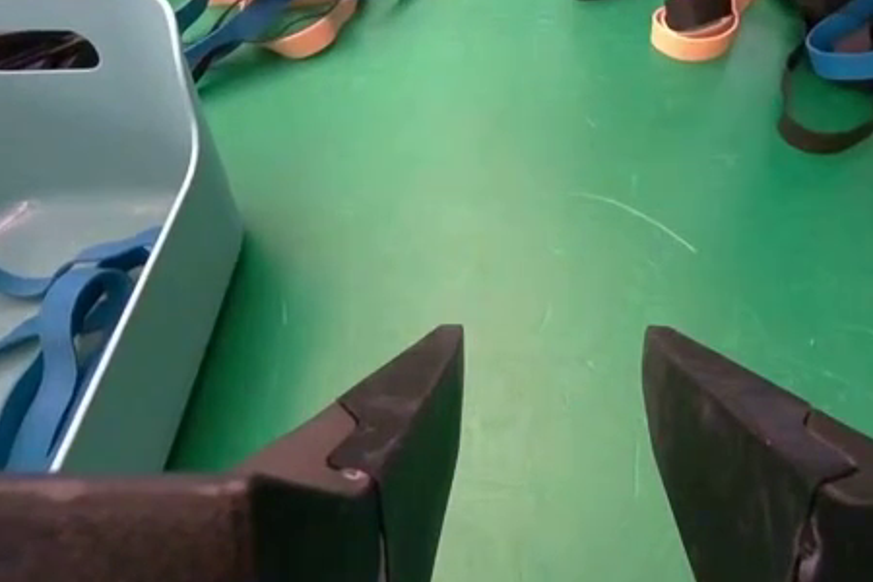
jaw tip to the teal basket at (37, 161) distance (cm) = 32.1
